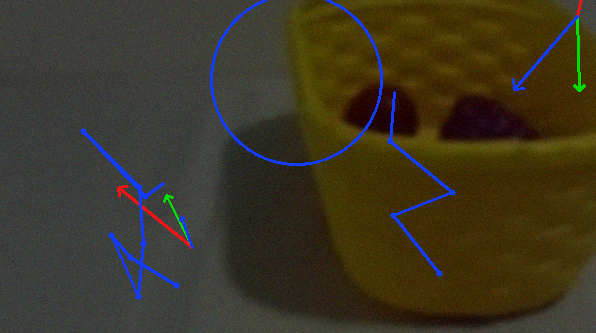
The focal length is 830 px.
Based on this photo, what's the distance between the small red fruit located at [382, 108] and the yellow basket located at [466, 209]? Approx. 180 mm
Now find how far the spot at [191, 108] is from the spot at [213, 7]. Approx. 100 mm
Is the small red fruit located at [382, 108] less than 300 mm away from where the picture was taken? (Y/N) N
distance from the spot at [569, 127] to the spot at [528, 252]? Approx. 131 mm
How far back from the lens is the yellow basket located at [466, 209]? Approx. 378 mm
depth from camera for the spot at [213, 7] Approx. 694 mm
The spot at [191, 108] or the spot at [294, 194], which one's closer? The spot at [294, 194]
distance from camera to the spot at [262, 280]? Approx. 458 mm
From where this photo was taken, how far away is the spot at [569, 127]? Approx. 498 mm
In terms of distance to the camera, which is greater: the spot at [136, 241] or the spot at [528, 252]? The spot at [136, 241]
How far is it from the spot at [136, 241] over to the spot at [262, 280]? Approx. 91 mm
